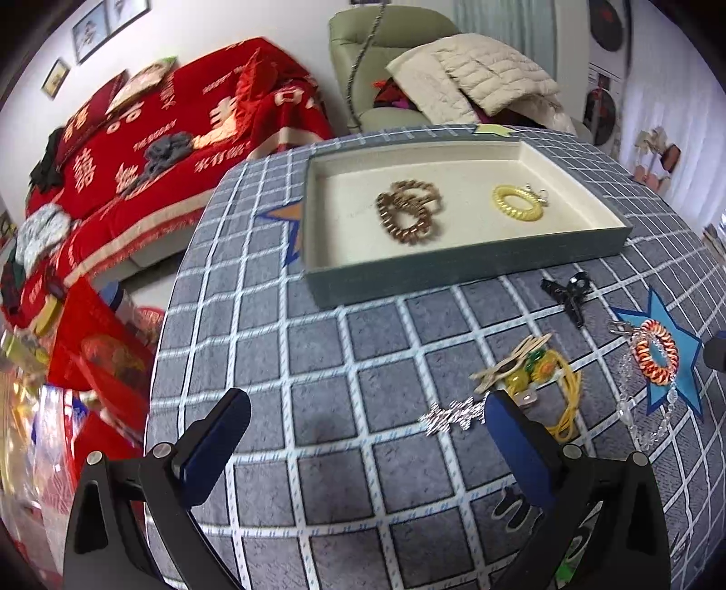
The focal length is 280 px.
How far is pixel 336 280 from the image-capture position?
0.551ft

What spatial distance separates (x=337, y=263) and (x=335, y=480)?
0.497 ft

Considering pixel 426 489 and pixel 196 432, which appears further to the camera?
pixel 426 489

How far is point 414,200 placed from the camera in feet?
0.746

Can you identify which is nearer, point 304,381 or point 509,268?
point 304,381

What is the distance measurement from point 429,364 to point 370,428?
0.160 feet

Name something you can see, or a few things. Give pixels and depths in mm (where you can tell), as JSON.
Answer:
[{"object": "gold chain bracelet", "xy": [408, 210]}, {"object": "worktop", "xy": [317, 363], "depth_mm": 163}, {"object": "orange-and-white coil bracelet", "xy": [656, 356]}, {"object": "silver star-shaped clip", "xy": [453, 413], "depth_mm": 134}, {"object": "tray", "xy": [453, 268], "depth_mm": 174}, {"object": "yellow coil bracelet", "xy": [517, 203]}]

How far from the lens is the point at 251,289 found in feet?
0.686

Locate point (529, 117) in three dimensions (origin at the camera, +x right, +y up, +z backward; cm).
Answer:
(48.5, 57.2, -57.8)

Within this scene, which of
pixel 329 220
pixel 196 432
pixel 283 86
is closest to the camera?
pixel 196 432

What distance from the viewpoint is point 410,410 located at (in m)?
0.139

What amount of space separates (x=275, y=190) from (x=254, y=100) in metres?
0.855

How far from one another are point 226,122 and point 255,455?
1.488 metres

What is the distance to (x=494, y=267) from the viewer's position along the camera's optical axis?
0.588ft

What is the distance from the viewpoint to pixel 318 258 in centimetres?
20.6

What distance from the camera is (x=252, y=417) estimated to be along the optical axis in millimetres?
145

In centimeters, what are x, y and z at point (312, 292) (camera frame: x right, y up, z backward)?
(-3.4, 1.1, -17.4)

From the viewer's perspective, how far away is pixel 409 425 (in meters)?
0.134
